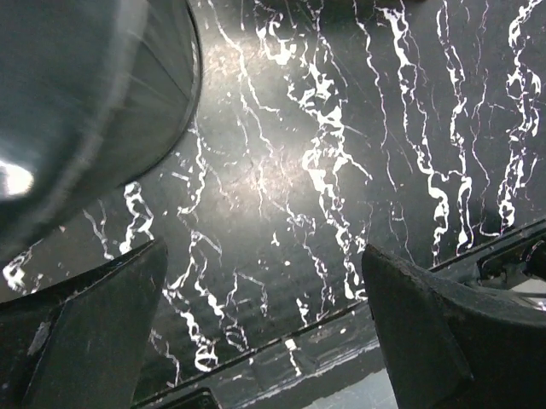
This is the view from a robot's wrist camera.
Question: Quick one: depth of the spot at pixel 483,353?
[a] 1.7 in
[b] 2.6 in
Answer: b

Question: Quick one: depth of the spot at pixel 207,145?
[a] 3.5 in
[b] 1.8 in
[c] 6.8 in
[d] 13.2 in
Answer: d

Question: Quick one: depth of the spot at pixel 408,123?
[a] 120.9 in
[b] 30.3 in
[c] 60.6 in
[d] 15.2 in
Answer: d

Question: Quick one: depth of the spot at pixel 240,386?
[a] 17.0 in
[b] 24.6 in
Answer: a

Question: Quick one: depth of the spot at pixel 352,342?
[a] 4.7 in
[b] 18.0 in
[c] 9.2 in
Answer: b

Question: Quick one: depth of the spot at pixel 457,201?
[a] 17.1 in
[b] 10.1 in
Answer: a

